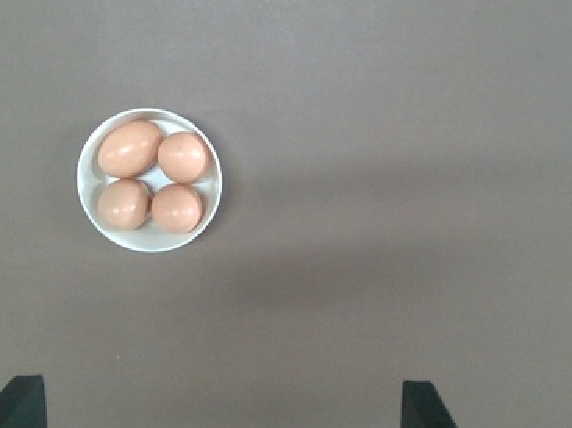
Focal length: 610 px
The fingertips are 376 mm off the tabletop.
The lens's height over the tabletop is 528 mm.
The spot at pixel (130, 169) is 36 mm above the tabletop.
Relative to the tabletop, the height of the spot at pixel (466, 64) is 0 mm.
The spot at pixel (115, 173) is 36 mm above the tabletop.
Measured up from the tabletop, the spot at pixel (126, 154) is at 39 mm.
